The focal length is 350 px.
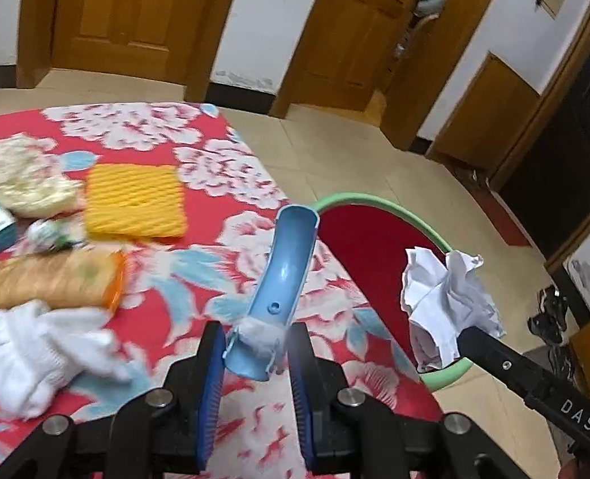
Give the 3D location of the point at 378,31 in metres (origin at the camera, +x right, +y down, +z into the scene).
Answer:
(0.566, -1.329, 1.917)

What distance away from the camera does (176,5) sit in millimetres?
1373

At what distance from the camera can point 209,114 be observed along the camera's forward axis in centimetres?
40.6

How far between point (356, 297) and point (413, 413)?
0.343 feet

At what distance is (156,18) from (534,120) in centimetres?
264.5

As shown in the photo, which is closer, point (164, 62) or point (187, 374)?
point (187, 374)

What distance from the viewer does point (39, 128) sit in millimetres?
276

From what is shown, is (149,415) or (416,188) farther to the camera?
(416,188)

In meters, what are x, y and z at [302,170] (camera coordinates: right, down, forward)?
(0.035, -0.302, 1.509)

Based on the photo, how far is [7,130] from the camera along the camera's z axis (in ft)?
0.84

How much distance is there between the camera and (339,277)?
28.8 cm

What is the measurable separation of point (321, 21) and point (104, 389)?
173.1 cm

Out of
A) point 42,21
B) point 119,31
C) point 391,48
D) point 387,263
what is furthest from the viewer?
point 391,48

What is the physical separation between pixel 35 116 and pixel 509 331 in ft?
5.62

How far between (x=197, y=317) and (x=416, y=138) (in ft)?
7.48

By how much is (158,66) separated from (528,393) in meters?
1.95

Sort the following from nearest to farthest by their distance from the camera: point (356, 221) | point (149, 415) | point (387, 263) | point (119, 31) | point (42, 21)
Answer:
point (149, 415) < point (356, 221) < point (387, 263) < point (42, 21) < point (119, 31)

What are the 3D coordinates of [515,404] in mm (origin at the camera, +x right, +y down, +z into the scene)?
(858, 614, 1020)

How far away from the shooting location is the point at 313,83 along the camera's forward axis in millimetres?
1991

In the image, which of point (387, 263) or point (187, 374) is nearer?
point (187, 374)

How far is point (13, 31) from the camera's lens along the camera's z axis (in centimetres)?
97.9

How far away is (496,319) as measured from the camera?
187 millimetres

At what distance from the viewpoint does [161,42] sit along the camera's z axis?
4.939 ft
